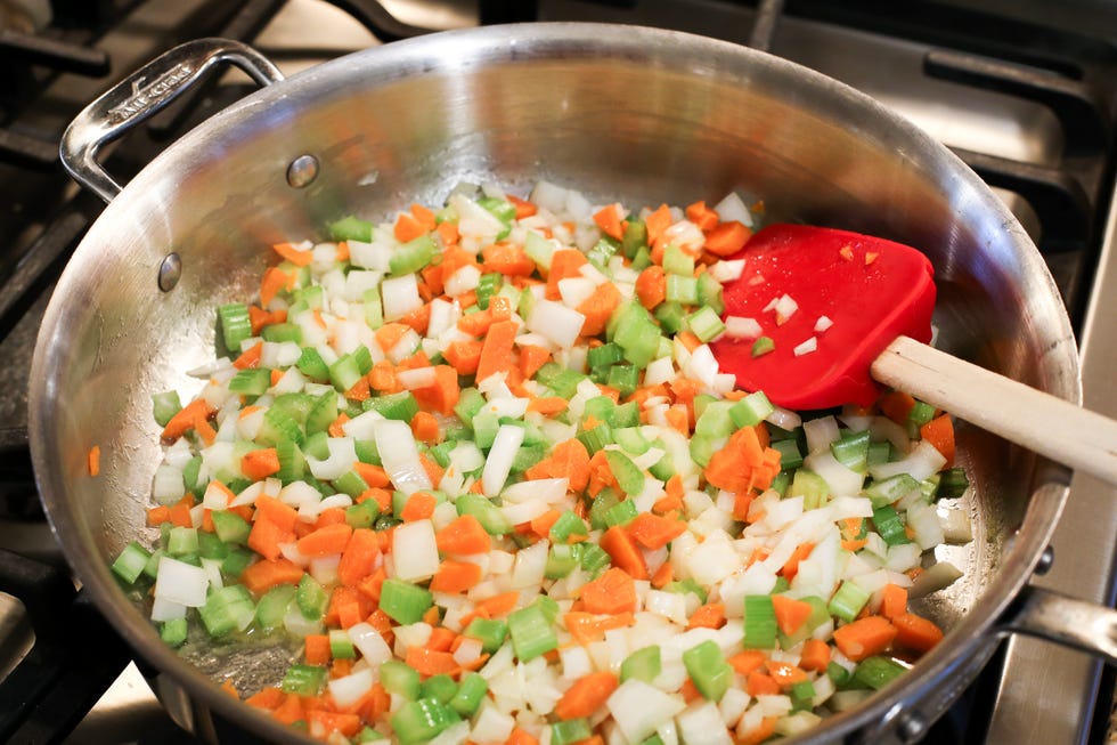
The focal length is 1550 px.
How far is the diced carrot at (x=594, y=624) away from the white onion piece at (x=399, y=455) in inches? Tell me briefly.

Somewhere around 3.1 inches.

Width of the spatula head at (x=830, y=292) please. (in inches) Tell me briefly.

Best guess: 2.3 inches.

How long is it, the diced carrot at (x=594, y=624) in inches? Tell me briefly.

About 0.7 inches.

